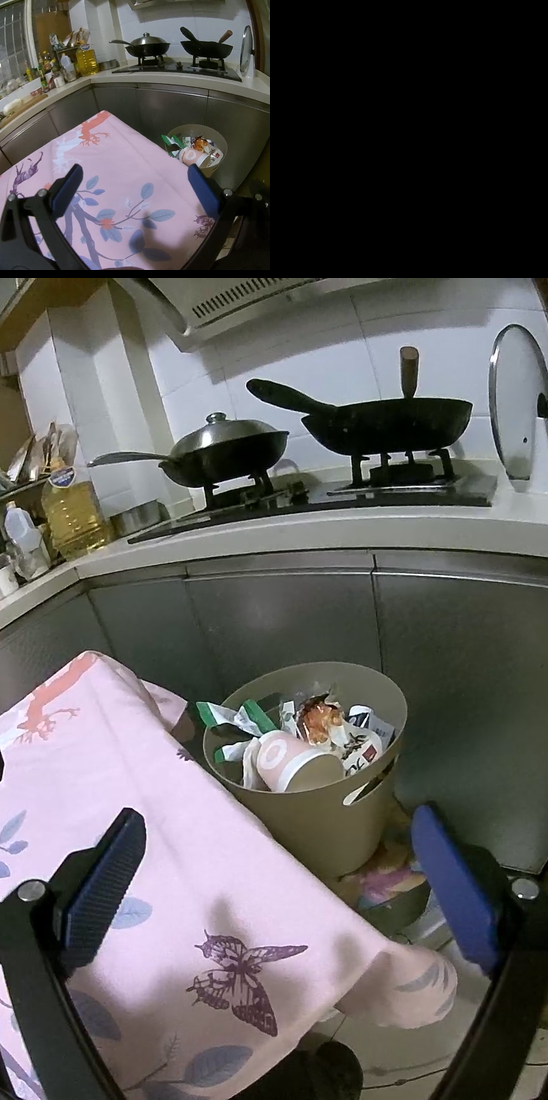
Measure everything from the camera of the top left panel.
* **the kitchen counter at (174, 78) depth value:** 503 millimetres
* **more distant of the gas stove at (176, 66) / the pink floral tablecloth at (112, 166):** the gas stove
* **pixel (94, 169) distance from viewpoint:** 320 millimetres
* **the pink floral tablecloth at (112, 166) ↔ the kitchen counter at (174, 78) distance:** 442 millimetres
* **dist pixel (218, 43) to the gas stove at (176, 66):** 267 millimetres
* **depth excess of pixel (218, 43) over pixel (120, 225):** 189 millimetres
